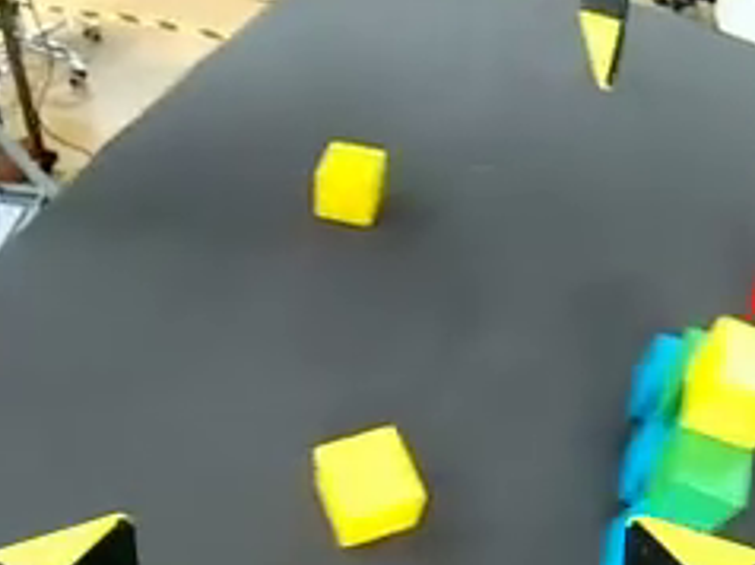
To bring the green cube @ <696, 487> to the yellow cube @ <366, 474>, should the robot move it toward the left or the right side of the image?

left

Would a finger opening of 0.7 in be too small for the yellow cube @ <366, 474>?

Yes

